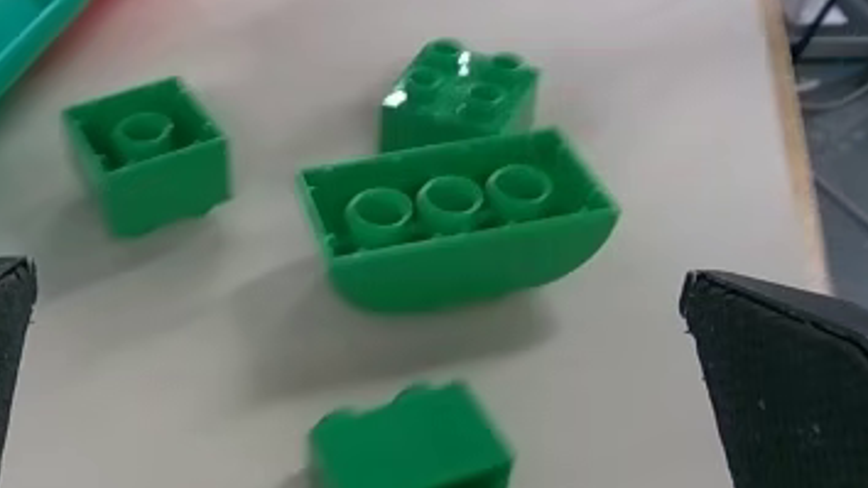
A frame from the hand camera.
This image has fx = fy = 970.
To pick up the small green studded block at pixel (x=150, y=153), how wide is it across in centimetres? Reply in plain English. About 3.4cm.
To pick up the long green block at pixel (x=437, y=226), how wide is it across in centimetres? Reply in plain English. About 3.6cm.
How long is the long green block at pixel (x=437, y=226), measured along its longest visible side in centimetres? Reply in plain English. Roughly 6.1cm at its longest.
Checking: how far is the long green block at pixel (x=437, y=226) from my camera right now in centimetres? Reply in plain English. The depth is 20.5cm.
